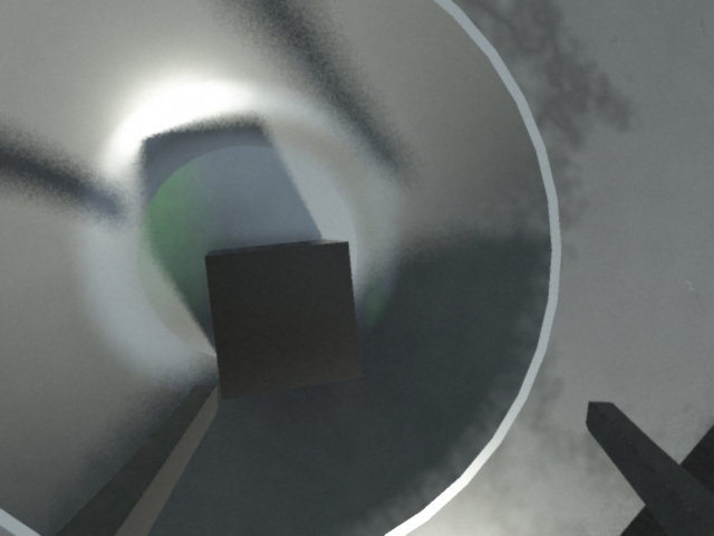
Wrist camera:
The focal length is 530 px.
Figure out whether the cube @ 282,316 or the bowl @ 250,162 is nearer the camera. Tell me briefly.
The cube, I think.
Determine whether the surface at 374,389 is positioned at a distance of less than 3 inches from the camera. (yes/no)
no
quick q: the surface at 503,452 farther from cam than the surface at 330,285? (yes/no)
yes
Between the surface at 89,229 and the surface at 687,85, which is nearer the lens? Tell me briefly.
The surface at 89,229 is nearer the lens.
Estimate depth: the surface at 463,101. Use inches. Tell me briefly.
I'd say 6.1 inches.
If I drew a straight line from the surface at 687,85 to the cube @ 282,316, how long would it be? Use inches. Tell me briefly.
Best guess: 7.6 inches.
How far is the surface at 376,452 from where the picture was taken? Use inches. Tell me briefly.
Depth: 6.5 inches.
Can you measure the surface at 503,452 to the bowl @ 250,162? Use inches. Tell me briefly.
Around 5.7 inches.
